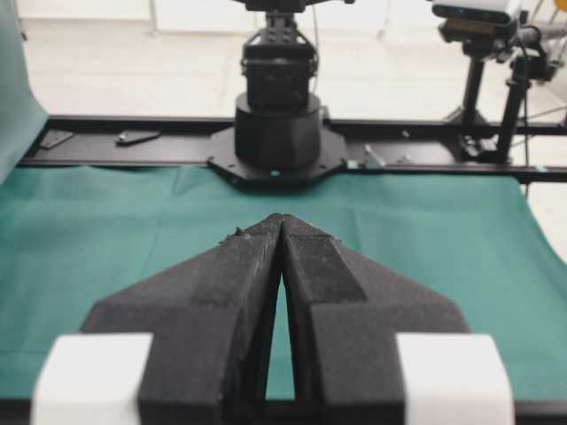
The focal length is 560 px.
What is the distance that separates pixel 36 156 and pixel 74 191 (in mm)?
111

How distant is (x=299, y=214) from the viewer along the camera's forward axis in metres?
0.62

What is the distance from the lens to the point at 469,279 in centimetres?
55.0

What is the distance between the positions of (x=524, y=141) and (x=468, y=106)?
0.328 ft

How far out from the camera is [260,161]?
2.199ft

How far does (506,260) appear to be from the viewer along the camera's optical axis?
0.58 meters

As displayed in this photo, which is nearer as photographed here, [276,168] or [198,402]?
[198,402]

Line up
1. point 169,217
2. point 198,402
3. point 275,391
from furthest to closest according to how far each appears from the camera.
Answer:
point 169,217, point 275,391, point 198,402

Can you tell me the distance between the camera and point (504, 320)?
0.51m

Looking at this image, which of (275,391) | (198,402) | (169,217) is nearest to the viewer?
(198,402)

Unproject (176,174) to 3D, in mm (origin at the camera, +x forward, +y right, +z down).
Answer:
(676, -116, -41)

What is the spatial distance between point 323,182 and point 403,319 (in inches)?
24.50

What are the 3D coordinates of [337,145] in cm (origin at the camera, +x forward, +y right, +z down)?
(73.7, 8.3, -8.3)

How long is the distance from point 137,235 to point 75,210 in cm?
8.2

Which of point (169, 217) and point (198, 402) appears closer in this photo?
point (198, 402)

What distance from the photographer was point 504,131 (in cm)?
77.2

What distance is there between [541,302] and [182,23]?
339.4cm

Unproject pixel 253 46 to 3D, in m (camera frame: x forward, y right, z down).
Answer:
(0.611, -0.021, -0.176)

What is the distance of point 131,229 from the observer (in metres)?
0.58

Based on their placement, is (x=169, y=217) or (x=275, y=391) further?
(x=169, y=217)

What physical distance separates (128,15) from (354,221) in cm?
348.2

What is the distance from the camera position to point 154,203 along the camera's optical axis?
623 mm

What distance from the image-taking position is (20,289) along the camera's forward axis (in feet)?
1.61
